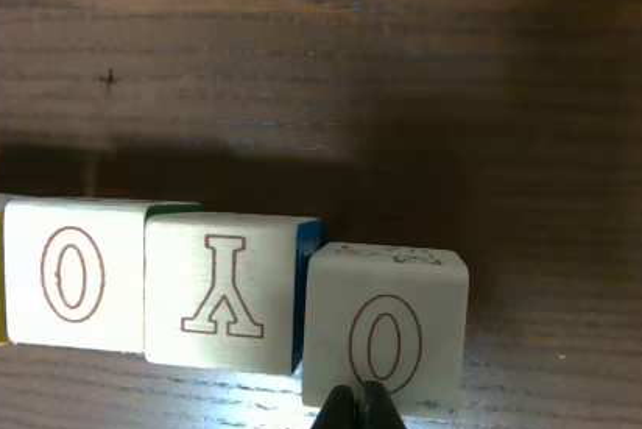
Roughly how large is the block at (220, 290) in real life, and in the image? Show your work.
Real size ≈ 3.0 cm
Edge pixels: (148, 286), (303, 296)
Size in pixels = √((303 - 148)² + (296 - 286)²) = 155 px
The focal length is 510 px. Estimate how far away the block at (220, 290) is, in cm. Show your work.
Distance from the camera = focal length · real size / size in pixels = 510 · 3.0 / 155 = 9.9 cm
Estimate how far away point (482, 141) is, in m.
0.117
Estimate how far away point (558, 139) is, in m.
0.116
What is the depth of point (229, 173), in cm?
12.4
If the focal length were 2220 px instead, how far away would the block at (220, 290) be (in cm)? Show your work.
Distance from the camera = focal length · real size / size in pixels = 2220 · 3.0 / 155 = 43.0 cm
